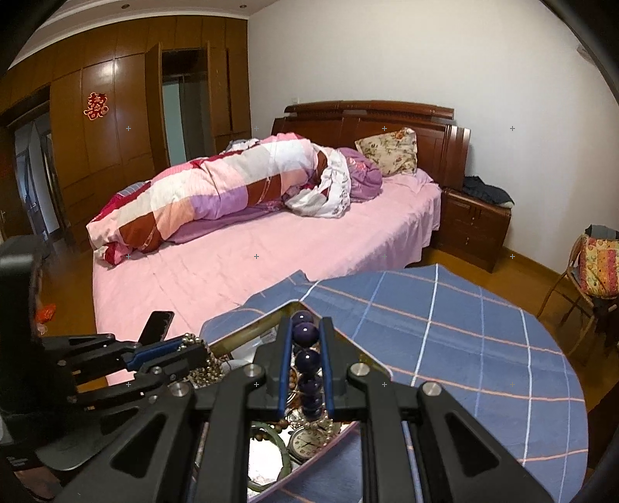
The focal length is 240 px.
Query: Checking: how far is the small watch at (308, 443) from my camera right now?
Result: Close to 165 mm.
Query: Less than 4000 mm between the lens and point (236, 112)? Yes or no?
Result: yes
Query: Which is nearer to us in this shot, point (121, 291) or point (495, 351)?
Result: Should be point (495, 351).
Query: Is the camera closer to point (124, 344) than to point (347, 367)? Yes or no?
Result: no
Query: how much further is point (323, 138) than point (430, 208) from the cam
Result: by 764 mm
